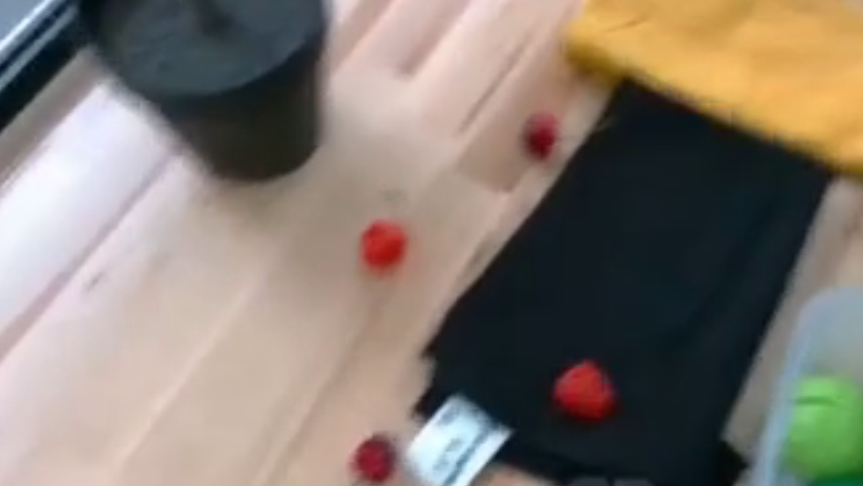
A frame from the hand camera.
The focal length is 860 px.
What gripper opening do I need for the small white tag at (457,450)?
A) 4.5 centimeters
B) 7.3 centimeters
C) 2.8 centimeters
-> A)
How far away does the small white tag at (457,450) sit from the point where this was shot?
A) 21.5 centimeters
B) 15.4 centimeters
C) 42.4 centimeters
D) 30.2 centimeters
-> C)
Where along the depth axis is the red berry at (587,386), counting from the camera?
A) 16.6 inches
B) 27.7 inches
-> A)
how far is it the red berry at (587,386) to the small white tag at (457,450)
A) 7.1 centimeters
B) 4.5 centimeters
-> A)
